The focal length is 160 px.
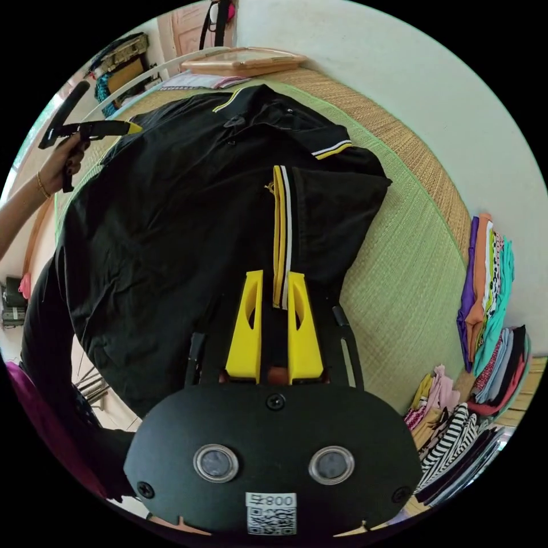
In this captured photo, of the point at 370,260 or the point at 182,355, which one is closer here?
the point at 182,355

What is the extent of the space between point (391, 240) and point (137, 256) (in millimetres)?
363

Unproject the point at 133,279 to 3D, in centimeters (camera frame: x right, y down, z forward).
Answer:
(-18.1, 0.2, 15.6)

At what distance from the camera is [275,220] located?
0.18 meters

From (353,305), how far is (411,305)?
12.2cm

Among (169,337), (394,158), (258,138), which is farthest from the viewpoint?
(394,158)

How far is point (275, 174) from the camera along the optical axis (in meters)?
0.18

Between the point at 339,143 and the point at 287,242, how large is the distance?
0.19 metres

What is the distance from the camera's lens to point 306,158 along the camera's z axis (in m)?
0.19

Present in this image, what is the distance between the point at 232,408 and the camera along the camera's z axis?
4.1 centimetres

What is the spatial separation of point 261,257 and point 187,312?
0.340ft

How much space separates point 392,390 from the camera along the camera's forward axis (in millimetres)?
184

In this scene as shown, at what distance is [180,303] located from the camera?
162mm

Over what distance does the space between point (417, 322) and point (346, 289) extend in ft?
0.53

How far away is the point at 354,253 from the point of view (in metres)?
0.18

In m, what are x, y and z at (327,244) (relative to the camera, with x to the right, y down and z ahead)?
(0.061, -0.040, 0.183)

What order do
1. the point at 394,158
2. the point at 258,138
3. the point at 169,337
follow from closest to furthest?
1. the point at 169,337
2. the point at 258,138
3. the point at 394,158

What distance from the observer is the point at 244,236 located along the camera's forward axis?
0.580ft

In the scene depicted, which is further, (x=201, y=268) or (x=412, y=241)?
(x=412, y=241)

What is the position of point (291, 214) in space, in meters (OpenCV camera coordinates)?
(0.018, -0.074, 0.177)

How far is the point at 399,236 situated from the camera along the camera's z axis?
8.23 inches

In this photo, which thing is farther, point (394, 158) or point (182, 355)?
point (394, 158)
